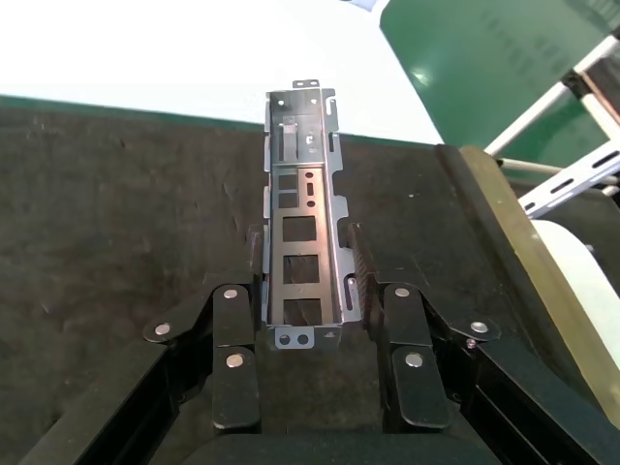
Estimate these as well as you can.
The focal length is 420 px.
How far off is the matte black container at [46, 212] from whoever took this picture?
Answer:
Around 19.4 cm
If you measured straight from the matte black container at [46, 212] to the point at [127, 137] with a ruler, what would you get?
Answer:
Around 6.7 cm
Find the distance between the point at [573, 331] and the camera.
Answer:
Around 30.9 cm
At what distance from the camera does the point at [517, 273] appear?
Answer:
Around 32.0 cm
Which is further into the scene, the point at [10, 207] or the point at [15, 21]?
Answer:
The point at [15, 21]
Let me know the depth of the point at [139, 135].
Answer:
Around 24.4 cm
Can you estimate how far the point at [517, 273] is from the point at [10, 207]?
Answer:
Around 32.5 cm
